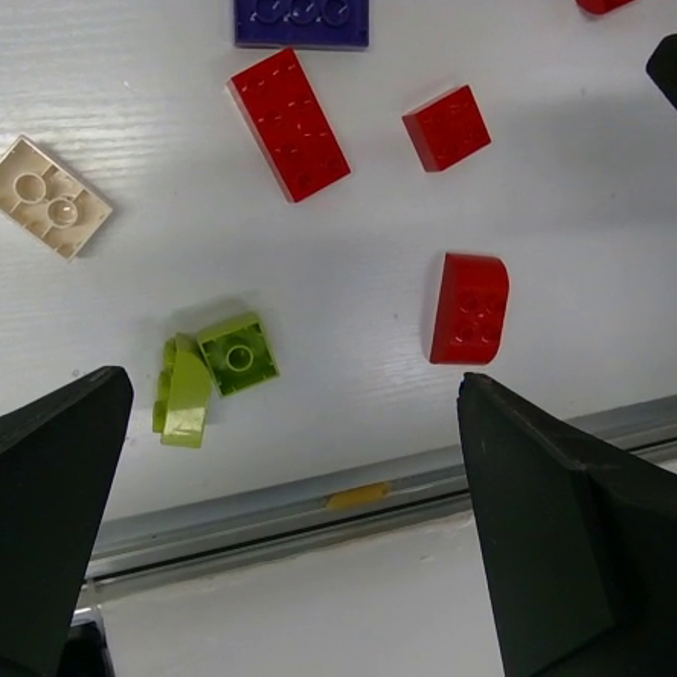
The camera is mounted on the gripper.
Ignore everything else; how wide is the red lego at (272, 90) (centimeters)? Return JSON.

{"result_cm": 3.3}

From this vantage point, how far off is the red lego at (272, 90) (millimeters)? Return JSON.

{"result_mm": 270}

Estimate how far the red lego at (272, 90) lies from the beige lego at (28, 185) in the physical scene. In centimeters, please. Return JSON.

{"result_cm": 11.4}

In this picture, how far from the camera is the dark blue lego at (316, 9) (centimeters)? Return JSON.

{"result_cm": 27.7}

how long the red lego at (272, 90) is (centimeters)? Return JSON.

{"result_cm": 6.2}

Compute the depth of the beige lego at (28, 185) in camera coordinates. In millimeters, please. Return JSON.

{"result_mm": 254}

